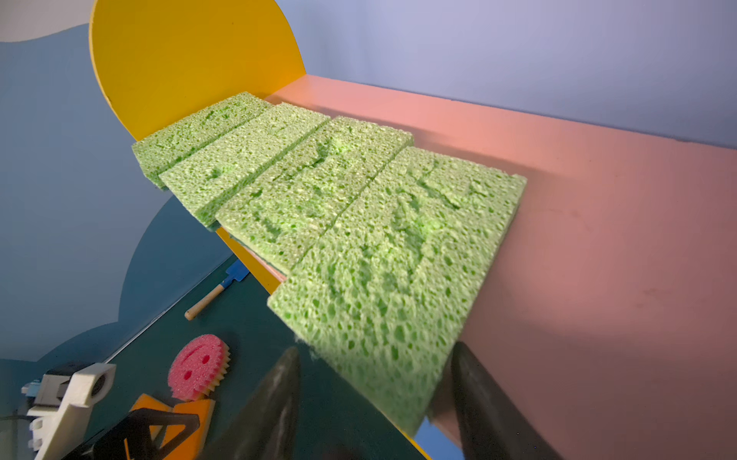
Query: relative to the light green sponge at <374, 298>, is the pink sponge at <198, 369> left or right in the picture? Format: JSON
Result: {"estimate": "left"}
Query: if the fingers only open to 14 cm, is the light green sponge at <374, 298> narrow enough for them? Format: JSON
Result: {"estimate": true}
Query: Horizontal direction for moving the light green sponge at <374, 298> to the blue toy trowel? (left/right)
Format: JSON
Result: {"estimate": "left"}
